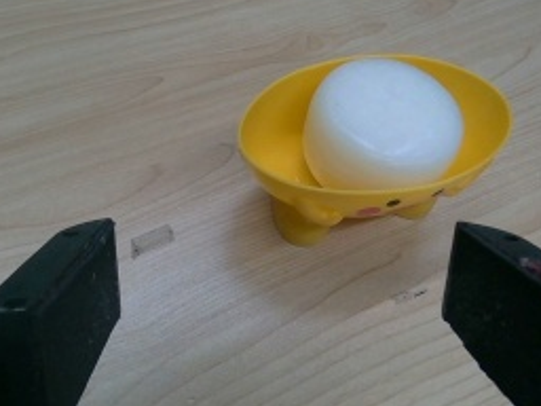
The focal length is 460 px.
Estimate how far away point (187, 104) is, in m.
0.27
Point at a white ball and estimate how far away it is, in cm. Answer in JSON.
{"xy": [383, 121], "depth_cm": 18.4}
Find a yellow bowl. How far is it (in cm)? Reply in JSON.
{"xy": [309, 206], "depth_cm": 18.6}
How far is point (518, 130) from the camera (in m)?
0.28
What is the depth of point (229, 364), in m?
0.20
